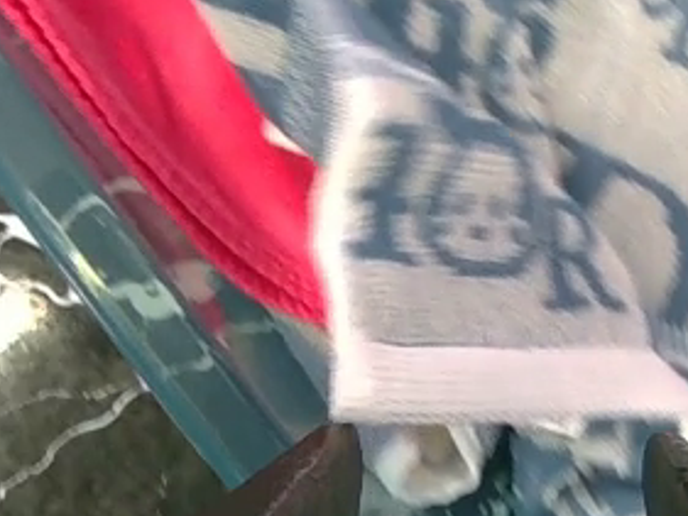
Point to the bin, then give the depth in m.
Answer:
(94, 270), 0.249 m

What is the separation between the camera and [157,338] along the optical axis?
0.250 meters

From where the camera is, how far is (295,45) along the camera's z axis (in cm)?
19.3

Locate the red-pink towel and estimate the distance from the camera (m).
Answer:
[94,15], 0.213 m

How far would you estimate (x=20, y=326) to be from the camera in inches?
9.81

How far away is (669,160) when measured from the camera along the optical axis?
22.1 cm

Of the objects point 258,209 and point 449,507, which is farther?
point 449,507

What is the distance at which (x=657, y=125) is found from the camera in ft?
0.722

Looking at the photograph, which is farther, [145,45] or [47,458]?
[47,458]

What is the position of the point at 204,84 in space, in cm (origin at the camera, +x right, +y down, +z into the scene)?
(-2.9, -3.7, 21.8)

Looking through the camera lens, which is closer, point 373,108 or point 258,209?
point 373,108

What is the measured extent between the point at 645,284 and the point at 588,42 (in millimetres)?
58

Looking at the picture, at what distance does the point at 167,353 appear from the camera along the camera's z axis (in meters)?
0.249

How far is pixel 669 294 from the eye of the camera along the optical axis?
0.224 metres

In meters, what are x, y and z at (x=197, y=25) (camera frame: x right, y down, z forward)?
(-0.030, -0.049, 0.217)

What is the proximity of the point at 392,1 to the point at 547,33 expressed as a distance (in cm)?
3.6

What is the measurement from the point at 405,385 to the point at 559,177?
77 mm

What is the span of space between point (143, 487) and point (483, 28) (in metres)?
0.141

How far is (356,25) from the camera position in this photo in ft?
0.602
